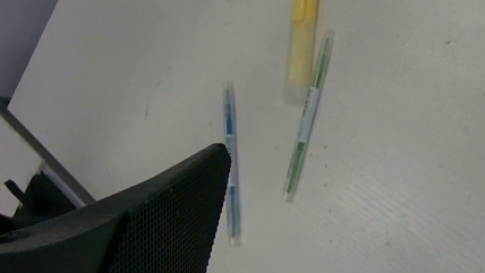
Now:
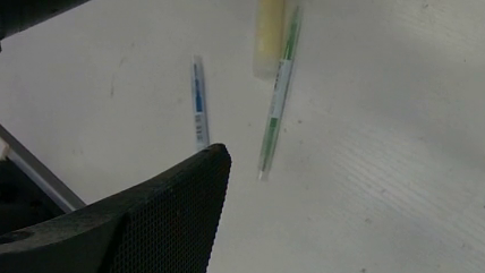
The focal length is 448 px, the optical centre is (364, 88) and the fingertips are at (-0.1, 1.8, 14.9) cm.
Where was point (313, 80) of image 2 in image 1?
[340, 108]
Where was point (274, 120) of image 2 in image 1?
[301, 144]
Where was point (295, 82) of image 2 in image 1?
[322, 109]
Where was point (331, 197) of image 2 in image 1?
[353, 220]
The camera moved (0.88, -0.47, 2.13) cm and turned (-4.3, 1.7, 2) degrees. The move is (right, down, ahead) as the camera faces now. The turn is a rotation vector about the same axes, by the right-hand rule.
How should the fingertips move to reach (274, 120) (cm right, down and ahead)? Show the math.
In image 1: (301, 144)
Lens distortion: small
With the camera's turn undone = (301, 144) rotated by (4.3, -1.7, -2) degrees = (289, 113)
Shift in x = 289 - 274 = 15 px
Pixels from centre = 289 - 364 = -75 px
Depth = (focal length * move right - pixels from centre * move ahead) / shift = (448 * 0.88 - (-75) * 2.13) / 15 = (394.24 - (-159.75)) / 15 = 553.99 / 15 = 36.9 cm
Right of the camera = (x - centre x) * depth / focal length = (274 - 364) * 36.9 / 448 = -7.4 cm
Down from the camera = (y - centre y) * depth / focal length = (120 - 88) * 36.9 / 448 = 2.6 cm
From the fingertips = (right, down, depth) - fingertips = (-7.4, 2.6, 36.9) - (-0.1, 1.8, 14.9) = (-7.3, 0.8, 22.0) cm
Between the fingers? no
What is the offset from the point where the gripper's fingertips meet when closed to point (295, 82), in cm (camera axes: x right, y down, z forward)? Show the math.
In image 1: (322, 109)
Lens distortion: small
With the camera's turn undone = (322, 109) rotated by (4.3, -1.7, -2) degrees = (309, 77)
Shift in x = 309 - 295 = 14 px
Pixels from centre = 309 - 364 = -55 px
Depth = (focal length * move right - pixels from centre * move ahead) / shift = (448 * 0.88 - (-55) * 2.13) / 14 = (394.24 - (-117.15)) / 14 = 511.39 / 14 = 36.5 cm
Right of the camera = (x - centre x) * depth / focal length = (295 - 364) * 36.5 / 448 = -5.6 cm
Down from the camera = (y - centre y) * depth / focal length = (82 - 88) * 36.5 / 448 = -0.5 cm
From the fingertips = (right, down, depth) - fingertips = (-5.6, -0.5, 36.5) - (-0.1, 1.8, 14.9) = (-5.5, -2.3, 21.6) cm
Between the fingers? no
